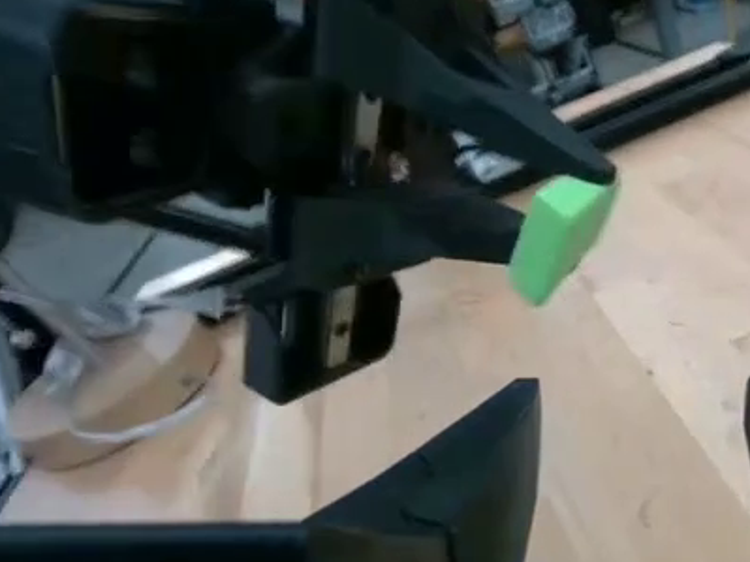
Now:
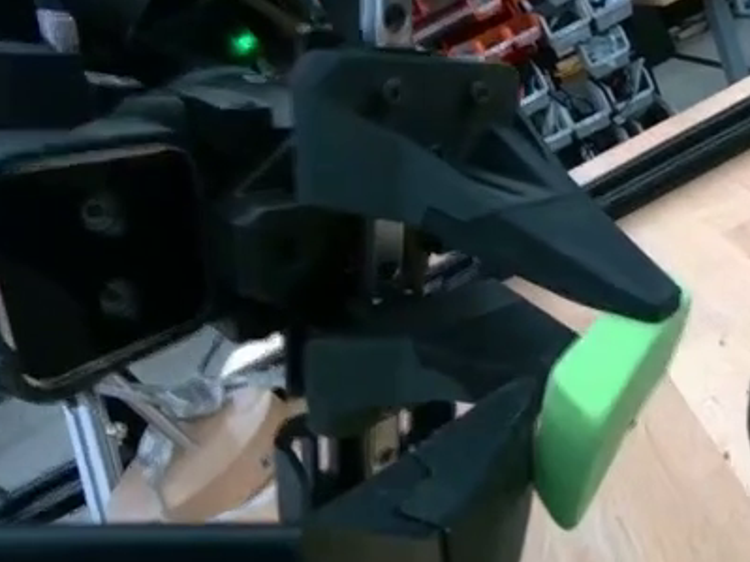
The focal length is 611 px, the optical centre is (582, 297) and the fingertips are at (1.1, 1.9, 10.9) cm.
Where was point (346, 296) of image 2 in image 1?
[330, 174]
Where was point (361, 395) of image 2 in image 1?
[345, 251]
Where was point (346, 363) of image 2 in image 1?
[337, 223]
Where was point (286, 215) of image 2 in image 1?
[295, 89]
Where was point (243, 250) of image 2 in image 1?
[254, 116]
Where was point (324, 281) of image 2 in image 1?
[313, 157]
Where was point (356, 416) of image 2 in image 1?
[332, 272]
